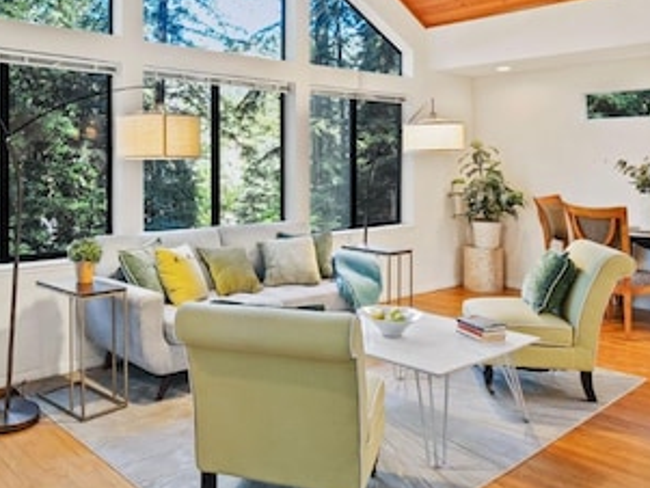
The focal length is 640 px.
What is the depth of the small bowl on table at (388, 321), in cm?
321.5
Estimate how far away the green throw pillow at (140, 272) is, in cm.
400.0
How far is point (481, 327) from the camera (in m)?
3.227
